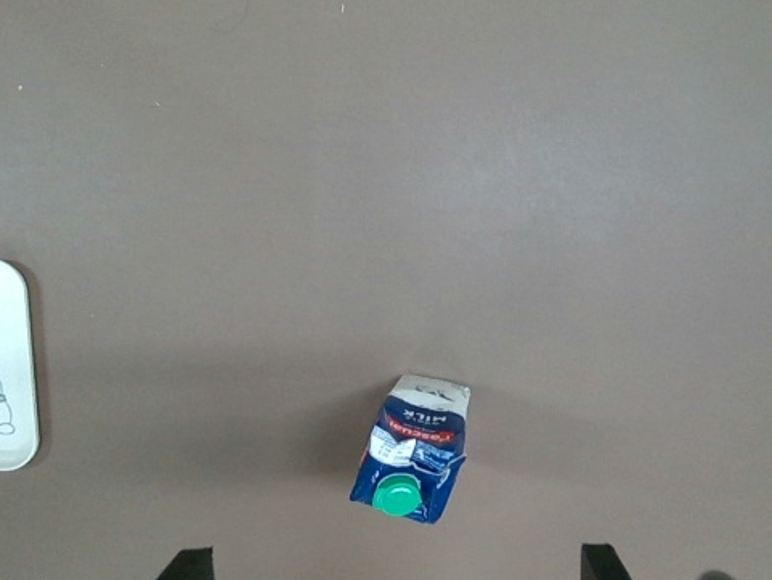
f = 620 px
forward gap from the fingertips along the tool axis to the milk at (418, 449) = 0.283 m.
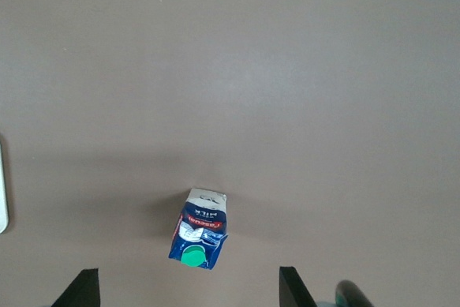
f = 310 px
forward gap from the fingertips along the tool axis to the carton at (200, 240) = 0.260 m.
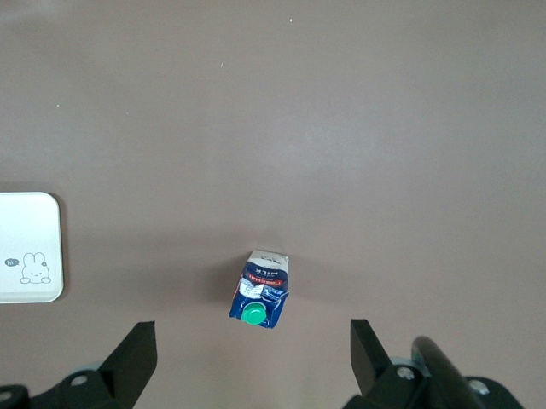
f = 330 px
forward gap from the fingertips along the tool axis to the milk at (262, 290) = 0.294 m.
